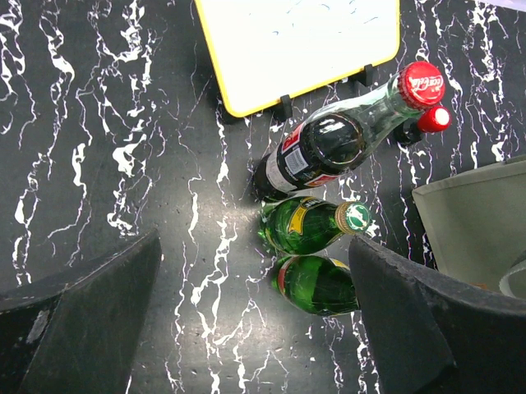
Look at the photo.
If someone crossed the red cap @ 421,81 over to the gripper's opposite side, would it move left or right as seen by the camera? left
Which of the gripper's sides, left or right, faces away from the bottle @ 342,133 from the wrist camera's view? left
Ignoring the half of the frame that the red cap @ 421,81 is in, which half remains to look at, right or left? left
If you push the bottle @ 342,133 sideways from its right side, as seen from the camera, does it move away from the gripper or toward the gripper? toward the gripper
